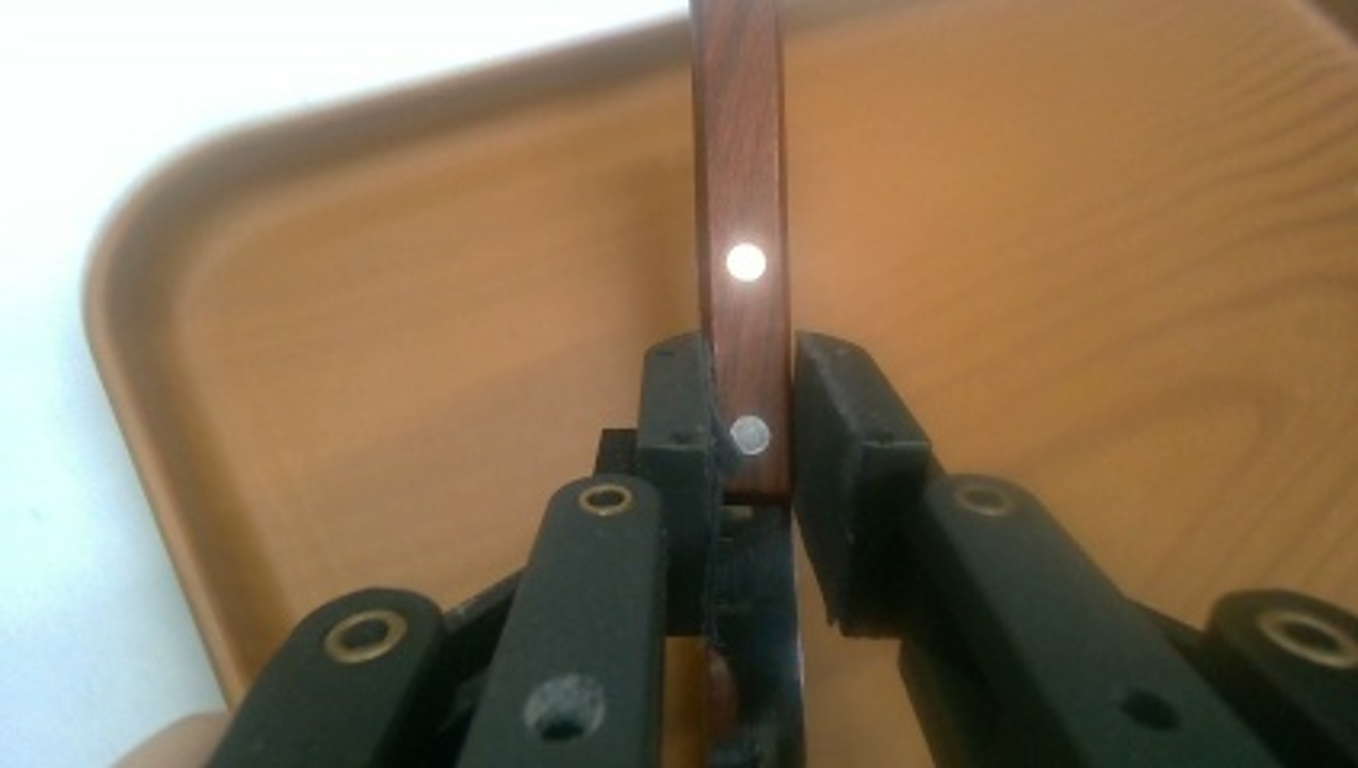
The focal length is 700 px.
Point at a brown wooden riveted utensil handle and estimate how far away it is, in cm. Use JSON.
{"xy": [738, 46], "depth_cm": 10.1}
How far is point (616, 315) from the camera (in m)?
0.141
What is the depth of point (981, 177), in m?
0.181
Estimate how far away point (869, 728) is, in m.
0.124
